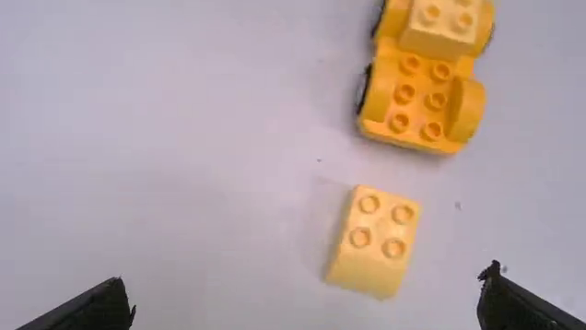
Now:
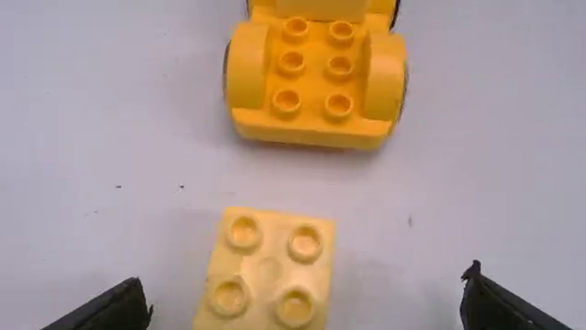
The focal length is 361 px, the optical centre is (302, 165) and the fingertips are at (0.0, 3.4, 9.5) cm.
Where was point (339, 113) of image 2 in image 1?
[432, 136]
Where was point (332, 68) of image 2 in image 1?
[432, 101]
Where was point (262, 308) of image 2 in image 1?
[377, 245]
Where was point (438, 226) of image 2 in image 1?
[475, 212]
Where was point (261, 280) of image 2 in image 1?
[377, 230]
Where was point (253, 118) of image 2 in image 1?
[377, 128]
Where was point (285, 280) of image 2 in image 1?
[390, 232]
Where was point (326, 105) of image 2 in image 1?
[425, 129]
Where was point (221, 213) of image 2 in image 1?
[355, 188]
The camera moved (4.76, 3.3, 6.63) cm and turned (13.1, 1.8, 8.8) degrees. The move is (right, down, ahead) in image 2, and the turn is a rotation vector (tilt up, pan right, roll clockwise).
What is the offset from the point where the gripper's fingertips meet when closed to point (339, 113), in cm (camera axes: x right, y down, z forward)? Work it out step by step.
Same point in image 1: (432, 136)
Lens distortion: small
Without the rotation = (432, 136) rotated by (-13.1, -1.8, -8.8) degrees = (420, 200)
Disparity in y = 200 − 113 = 87 px
Pixels from centre = 200 − 165 = 35 px
Depth = (focal length × move down − pixels from centre × move ahead) / disparity = (361 × 3.3 − 35 × 6.63) / 87 = (1191.3 − 232.05) / 87 = 959.25 / 87 = 11.0 cm
Right of the camera = (x − centre x) × depth / focal length = (339 − 302) × 11.0 / 361 = 1.1 cm
Down from the camera = (y − centre y) × depth / focal length = (113 − 165) × 11.0 / 361 = -1.6 cm
From the fingertips = (right, down, depth) − fingertips = (1.1, -1.6, 11.0) − (0.0, 3.4, 9.5) = (1.1, -5.0, 1.5) cm
Would closing now pinch that exact spot? no
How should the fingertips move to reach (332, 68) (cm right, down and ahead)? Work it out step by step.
Same point in image 1: (432, 101)
Lens distortion: small
Without the rotation = (432, 101) rotated by (-13.1, -1.8, -8.8) degrees = (412, 166)
Disparity in y = 166 − 68 = 98 px
Pixels from centre = 166 − 165 = 1 px
Depth = (focal length × move down − pixels from centre × move ahead) / disparity = (361 × 3.3 − 1 × 6.63) / 98 = (1191.3 − 6.63) / 98 = 1184.67 / 98 = 12.1 cm
Right of the camera = (x − centre x) × depth / focal length = (332 − 302) × 12.1 / 361 = 1.0 cm
Down from the camera = (y − centre y) × depth / focal length = (68 − 165) × 12.1 / 361 = -3.3 cm
From the fingertips = (right, down, depth) − fingertips = (1.0, -3.3, 12.1) − (0.0, 3.4, 9.5) = (1.0, -6.7, 2.6) cm
Would closing now pinch that exact spot? no
